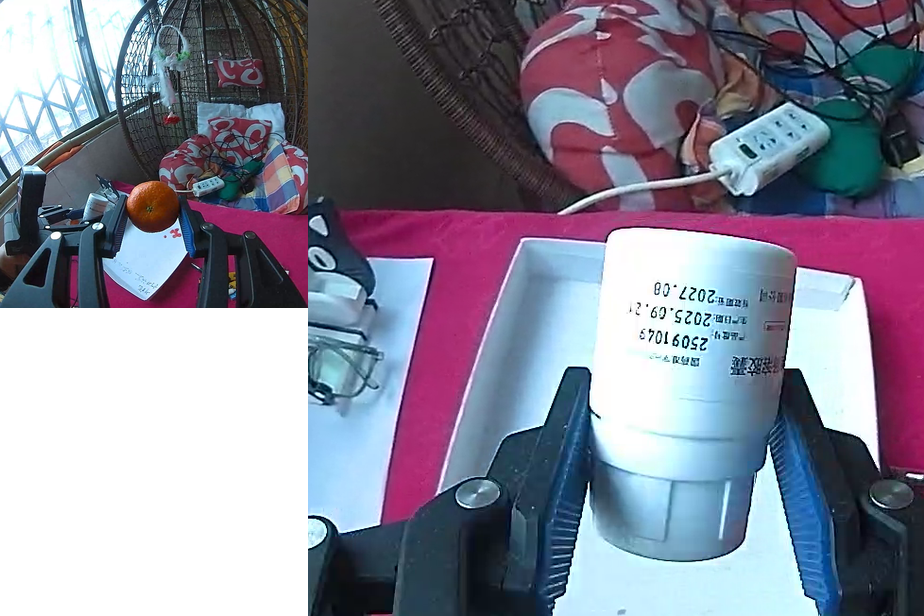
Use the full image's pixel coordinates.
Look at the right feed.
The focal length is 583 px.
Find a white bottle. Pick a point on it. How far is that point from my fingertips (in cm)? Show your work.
Where the fingertips would meet: at (678, 399), depth ≈ 13.1 cm
White bottle: at (693, 347), depth ≈ 9.3 cm
Forward = object depth - fingertip depth = 9.3 - 13.1 = -3.8 cm
Right of the fingertips ≈ 0.2 cm
Down from the fingertips ≈ -1.9 cm
Straight-line distance = √(forward² + right² + down²) = √((-3.8)² + 0.2² + (-1.9)²) = 4.3 cm
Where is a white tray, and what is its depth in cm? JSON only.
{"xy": [518, 330], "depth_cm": 40.0}
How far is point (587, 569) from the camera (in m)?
0.31
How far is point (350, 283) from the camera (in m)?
0.38
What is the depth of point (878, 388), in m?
0.40
